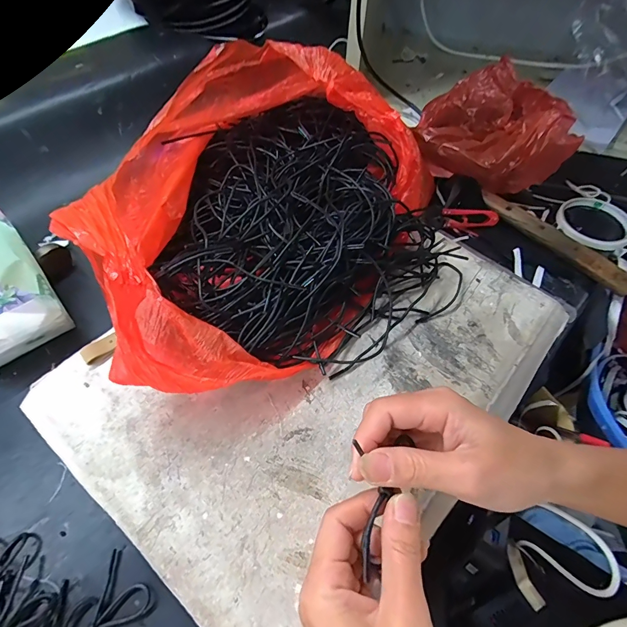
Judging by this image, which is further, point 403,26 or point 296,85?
point 403,26

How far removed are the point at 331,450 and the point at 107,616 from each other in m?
0.18

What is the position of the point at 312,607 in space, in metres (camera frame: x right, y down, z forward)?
(-0.001, 0.140, 0.174)

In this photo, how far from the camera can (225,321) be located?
298mm

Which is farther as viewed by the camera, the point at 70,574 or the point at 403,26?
the point at 403,26

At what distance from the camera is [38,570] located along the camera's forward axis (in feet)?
0.86

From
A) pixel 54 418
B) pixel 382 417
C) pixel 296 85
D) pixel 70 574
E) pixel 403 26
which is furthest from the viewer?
pixel 403 26

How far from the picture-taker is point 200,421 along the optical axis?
0.30 meters

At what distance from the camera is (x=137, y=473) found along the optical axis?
274 mm

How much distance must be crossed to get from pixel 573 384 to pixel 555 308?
16.2 cm

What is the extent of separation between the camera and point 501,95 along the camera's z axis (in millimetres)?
503

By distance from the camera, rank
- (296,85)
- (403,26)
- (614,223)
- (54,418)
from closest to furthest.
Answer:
(54,418)
(296,85)
(614,223)
(403,26)

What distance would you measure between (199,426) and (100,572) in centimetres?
11.7

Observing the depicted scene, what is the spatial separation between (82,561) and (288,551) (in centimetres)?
15.3

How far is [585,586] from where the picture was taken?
0.27 m

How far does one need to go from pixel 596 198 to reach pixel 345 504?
518 millimetres

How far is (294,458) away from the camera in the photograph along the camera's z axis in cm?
28.4

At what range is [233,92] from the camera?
0.41m

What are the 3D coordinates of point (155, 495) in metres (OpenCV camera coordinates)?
(-0.114, 0.132, 0.267)

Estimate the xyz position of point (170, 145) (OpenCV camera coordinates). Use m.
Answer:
(-0.155, -0.182, 0.398)

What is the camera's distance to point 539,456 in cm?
20.6

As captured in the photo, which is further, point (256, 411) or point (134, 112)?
point (134, 112)

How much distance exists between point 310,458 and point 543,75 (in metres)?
0.77
